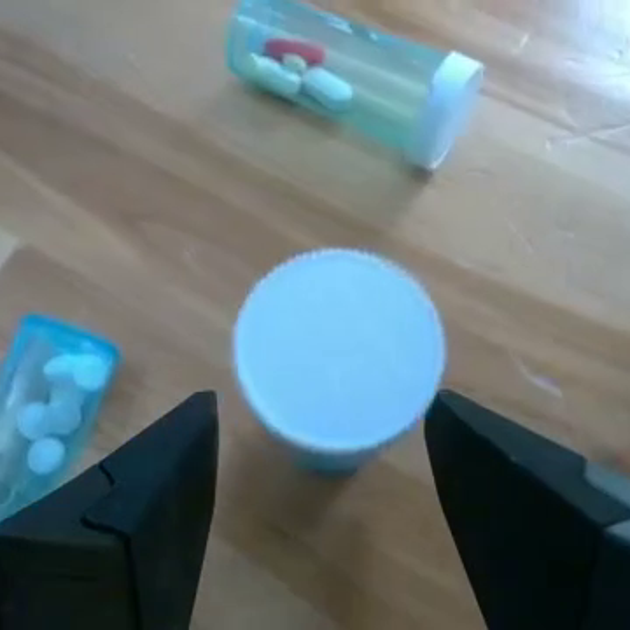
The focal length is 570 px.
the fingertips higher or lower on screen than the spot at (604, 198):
lower
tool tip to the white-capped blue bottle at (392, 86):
8.8 cm
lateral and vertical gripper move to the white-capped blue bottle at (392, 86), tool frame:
1.9 cm to the right, 6.0 cm up
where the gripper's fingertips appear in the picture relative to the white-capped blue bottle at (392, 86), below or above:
below
